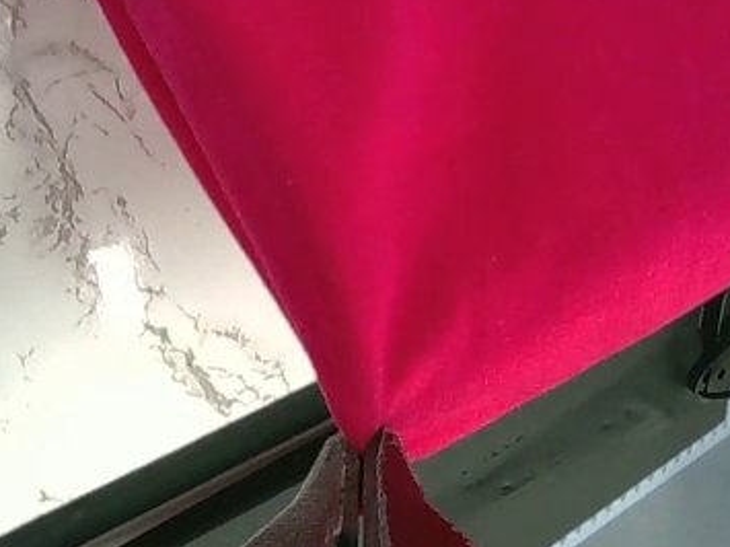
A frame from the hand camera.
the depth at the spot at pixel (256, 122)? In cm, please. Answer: About 14.8 cm.
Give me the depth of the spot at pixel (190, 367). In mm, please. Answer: Around 223 mm.
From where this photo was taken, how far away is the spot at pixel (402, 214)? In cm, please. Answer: Depth: 15.1 cm.
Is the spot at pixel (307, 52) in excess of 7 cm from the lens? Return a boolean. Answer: True
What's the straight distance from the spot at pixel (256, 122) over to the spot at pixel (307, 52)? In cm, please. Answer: I'd say 1.8 cm.
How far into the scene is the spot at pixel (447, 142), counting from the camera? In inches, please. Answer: The depth is 6.3 in.
